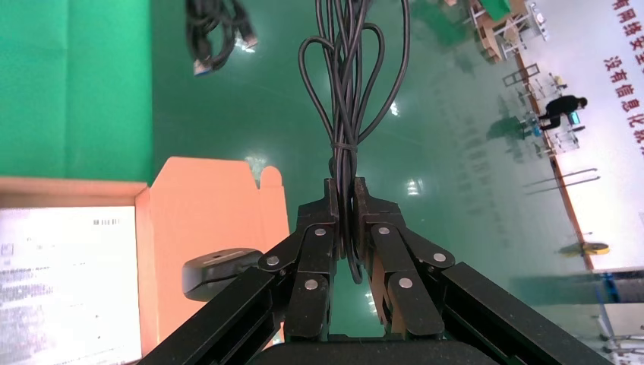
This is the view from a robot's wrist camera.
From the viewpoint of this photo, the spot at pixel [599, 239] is 137.6 inches away.
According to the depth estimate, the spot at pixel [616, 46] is 129.0 inches from the camera.
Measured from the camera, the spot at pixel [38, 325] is 14.8 inches away.
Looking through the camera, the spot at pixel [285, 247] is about 4.3 inches away.
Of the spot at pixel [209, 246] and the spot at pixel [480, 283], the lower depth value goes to the spot at pixel [480, 283].
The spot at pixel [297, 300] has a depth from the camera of 3.3 inches.
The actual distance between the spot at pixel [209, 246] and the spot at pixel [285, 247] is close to 15.5 inches.
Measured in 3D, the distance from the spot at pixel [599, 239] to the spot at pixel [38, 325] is 178.4 inches.
